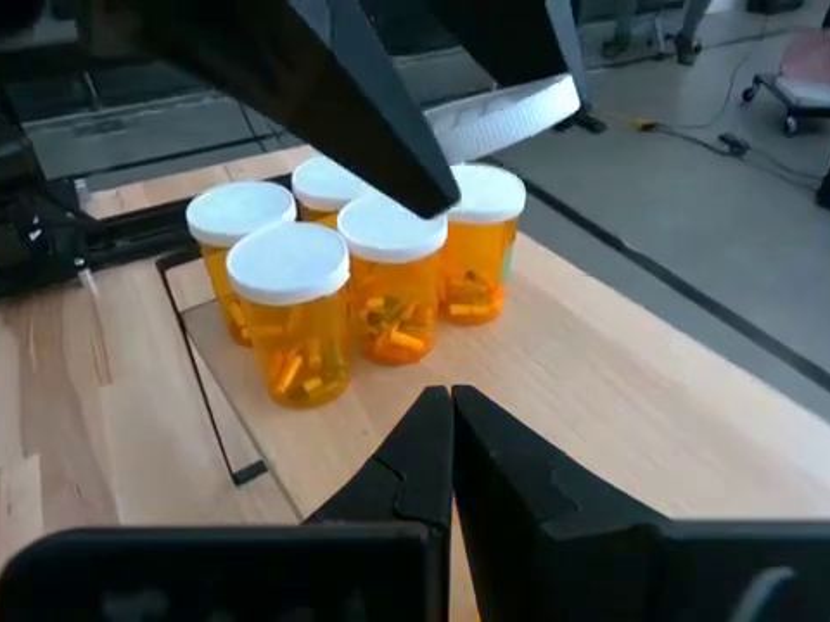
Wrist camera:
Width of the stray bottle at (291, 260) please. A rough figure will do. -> approx. 4 cm
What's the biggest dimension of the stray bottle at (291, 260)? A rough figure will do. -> approx. 7 cm
